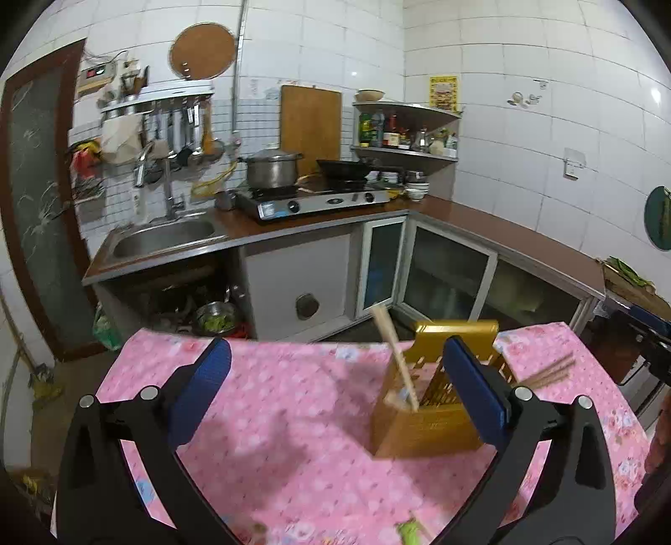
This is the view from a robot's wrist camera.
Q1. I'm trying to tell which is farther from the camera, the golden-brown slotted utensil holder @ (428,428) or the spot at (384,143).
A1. spot at (384,143)

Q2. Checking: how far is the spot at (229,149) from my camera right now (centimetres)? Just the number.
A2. 118.8

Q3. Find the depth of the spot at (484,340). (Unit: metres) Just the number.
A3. 0.256

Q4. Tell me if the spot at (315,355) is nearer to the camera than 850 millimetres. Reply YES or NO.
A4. YES

